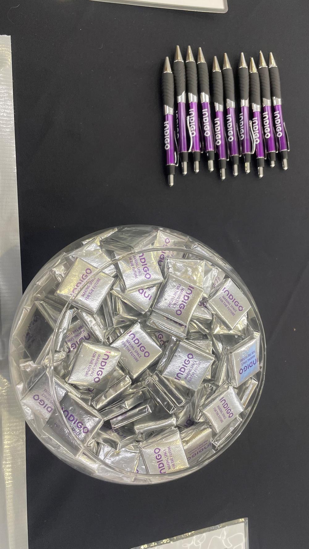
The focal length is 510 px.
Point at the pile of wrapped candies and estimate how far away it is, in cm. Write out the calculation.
Location: (137, 355)
Endpoints: (133, 225), (144, 482)
Span in the image = √((144 - 133)² + (482 - 225)²) = 257 px
True span ≈ 23.5 cm
Depth = focal length × true span / span in the image = 510 × 23.5 / 257 = 46.6 cm
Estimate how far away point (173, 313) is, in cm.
46.0
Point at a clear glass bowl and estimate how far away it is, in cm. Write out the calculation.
Location: (22, 374)
Endpoints: (33, 431), (231, 269)
Span in the image = √((231 - 33)² + (431 - 269)²) = 256 px
True span ≈ 23.4 cm
Depth = focal length × true span / span in the image = 510 × 23.4 / 256 = 46.6 cm
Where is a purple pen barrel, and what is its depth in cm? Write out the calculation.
Location: (169, 144)
Endpoints: (168, 114), (171, 186)
Span in the image = √((171 - 168)² + (186 - 114)²) = 72 px
True span ≈ 7.9 cm
Depth = focal length × true span / span in the image = 510 × 7.9 / 72 = 56.0 cm
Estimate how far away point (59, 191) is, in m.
0.547
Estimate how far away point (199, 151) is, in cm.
57.1
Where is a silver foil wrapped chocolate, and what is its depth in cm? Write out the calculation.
Location: (137, 350)
Endpoints: (133, 324), (140, 374)
Span in the image = √((140 - 133)² + (374 - 324)²) = 50 px
True span ≈ 4.6 cm
Depth = focal length × true span / span in the image = 510 × 4.6 / 50 = 46.9 cm
